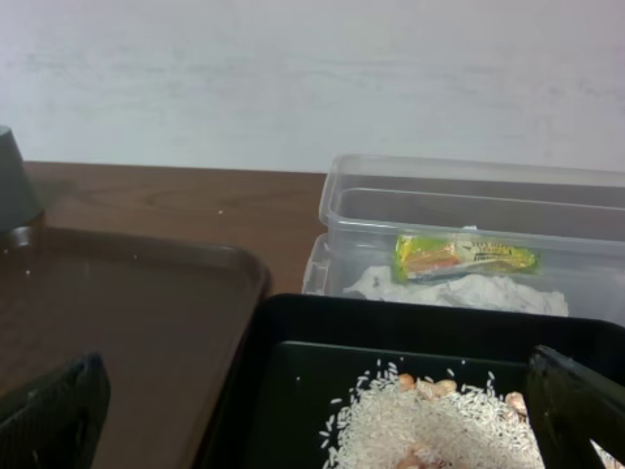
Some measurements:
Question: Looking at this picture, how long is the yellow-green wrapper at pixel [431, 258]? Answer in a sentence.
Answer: It's about 127 mm long.

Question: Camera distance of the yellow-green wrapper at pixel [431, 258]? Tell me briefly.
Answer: Close to 375 mm.

